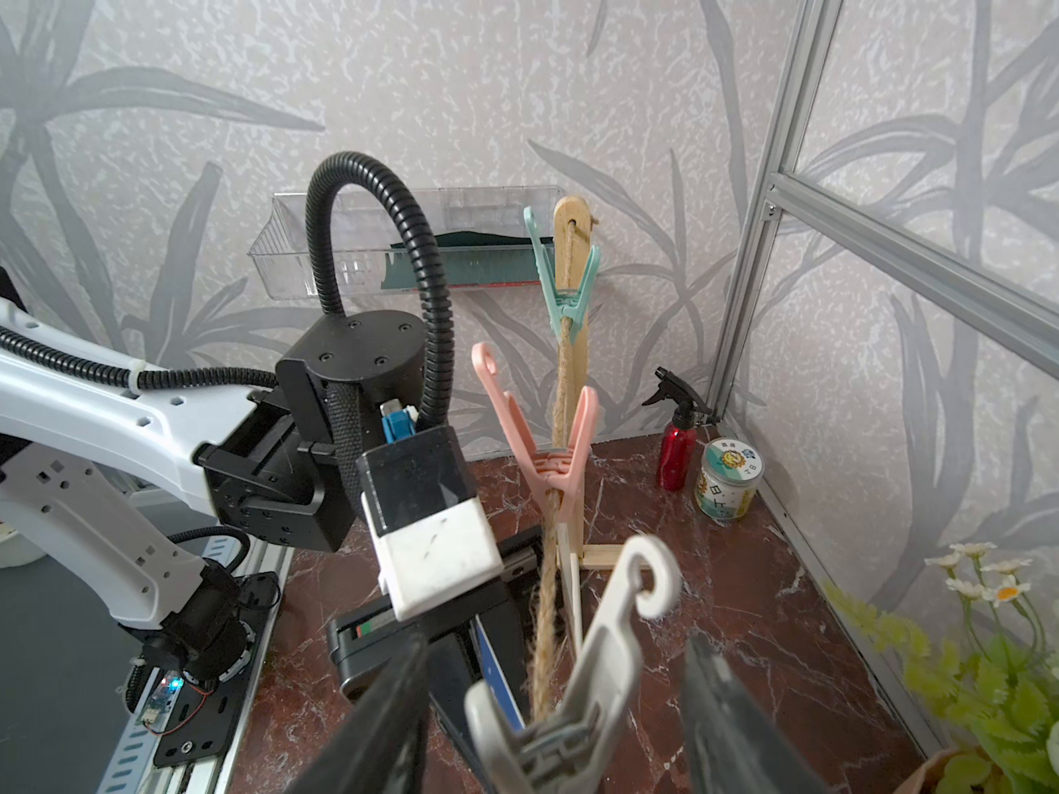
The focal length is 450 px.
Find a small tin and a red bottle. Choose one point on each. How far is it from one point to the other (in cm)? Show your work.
Small tin: at (733, 467), depth ≈ 63.5 cm
Red bottle: at (675, 390), depth ≈ 63.1 cm
Offset in the image plane ≈ 13.2 cm
Depth offset = 63.5 - 63.1 = 0.4 cm
Distance = √(offset in the image plane² + depth offset²) = √(13.2² + 0.4²) = 13.2 cm
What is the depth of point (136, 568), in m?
0.401
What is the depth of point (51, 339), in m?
0.245
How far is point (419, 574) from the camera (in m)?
0.127
